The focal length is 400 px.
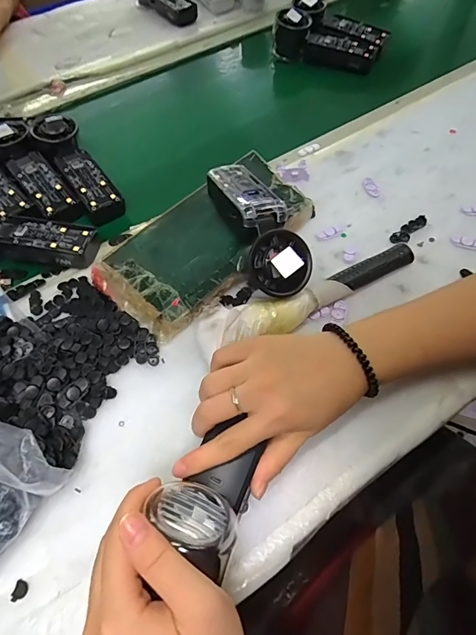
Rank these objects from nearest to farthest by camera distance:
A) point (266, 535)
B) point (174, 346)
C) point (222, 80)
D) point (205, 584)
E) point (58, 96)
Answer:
point (205, 584) < point (266, 535) < point (174, 346) < point (58, 96) < point (222, 80)

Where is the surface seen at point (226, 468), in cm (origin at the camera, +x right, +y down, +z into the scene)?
(-0.9, 10.3, 27.8)

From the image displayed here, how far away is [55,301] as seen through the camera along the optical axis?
15.61 inches

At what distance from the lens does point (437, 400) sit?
336mm

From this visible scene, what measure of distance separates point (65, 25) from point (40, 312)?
2.181 feet

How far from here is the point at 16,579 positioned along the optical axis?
274 millimetres

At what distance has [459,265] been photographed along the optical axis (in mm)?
409

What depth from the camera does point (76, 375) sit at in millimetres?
345

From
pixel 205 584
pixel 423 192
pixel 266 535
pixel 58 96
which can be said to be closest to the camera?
pixel 205 584

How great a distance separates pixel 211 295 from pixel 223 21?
2.068 feet

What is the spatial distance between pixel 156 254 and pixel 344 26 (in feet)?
1.799

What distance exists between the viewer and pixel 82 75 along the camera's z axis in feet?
2.081

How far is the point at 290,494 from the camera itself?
301 millimetres

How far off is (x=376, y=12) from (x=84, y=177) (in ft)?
2.361

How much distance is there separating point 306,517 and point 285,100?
672mm

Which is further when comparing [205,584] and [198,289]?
[198,289]

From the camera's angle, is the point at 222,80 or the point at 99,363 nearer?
the point at 99,363

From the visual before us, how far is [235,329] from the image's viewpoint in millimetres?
334

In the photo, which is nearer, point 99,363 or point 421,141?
point 99,363

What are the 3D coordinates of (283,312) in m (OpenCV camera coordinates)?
(0.040, -0.004, 0.352)

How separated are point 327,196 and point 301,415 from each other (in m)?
0.286

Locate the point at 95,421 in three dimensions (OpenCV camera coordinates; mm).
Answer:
(-119, 87, 333)

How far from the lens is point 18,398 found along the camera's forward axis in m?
0.328
